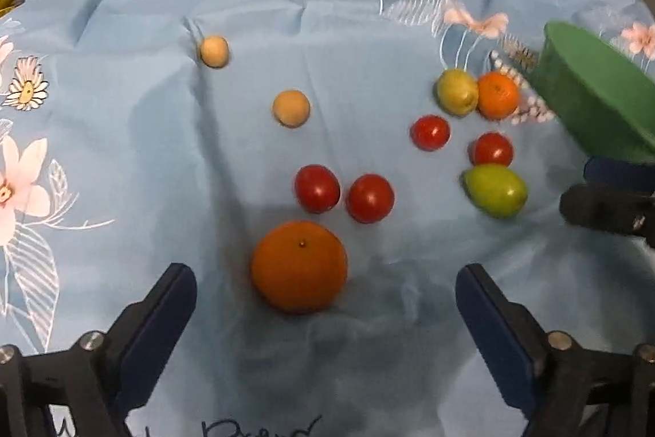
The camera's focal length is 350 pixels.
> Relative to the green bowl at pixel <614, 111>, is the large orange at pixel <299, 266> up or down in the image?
Down.
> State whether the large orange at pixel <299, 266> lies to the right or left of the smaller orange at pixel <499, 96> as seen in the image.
Left.
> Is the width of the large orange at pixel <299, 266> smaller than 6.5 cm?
Yep.
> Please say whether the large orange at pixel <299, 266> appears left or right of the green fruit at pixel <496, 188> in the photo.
Left.
